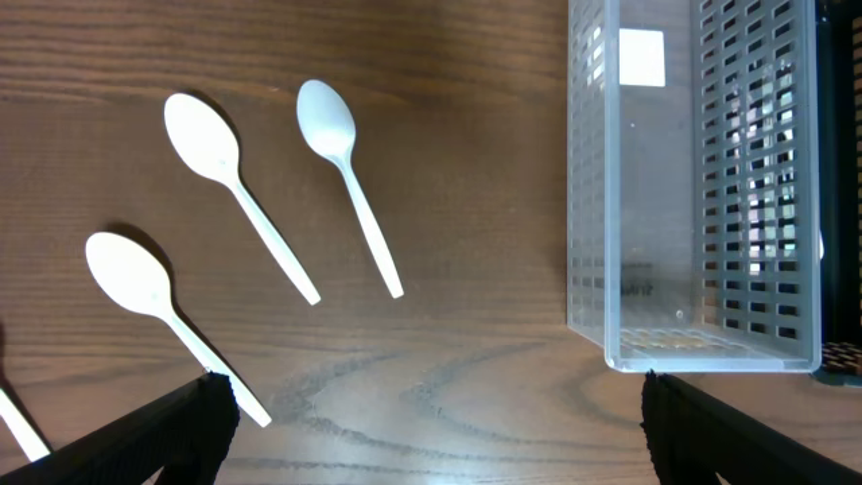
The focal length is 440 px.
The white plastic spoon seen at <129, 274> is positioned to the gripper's left.
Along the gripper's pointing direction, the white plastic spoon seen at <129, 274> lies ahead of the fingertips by 178 mm.
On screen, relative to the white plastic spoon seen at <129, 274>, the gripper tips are lower.
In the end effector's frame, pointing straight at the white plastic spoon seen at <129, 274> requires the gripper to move down.
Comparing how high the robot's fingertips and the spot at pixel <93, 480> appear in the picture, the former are higher.
